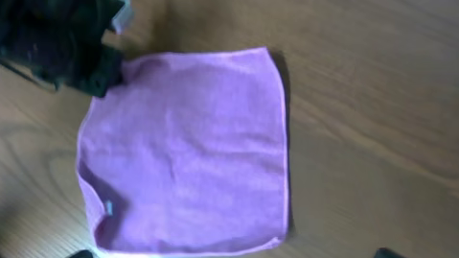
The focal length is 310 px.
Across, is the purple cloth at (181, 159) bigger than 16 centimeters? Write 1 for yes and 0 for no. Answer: 1
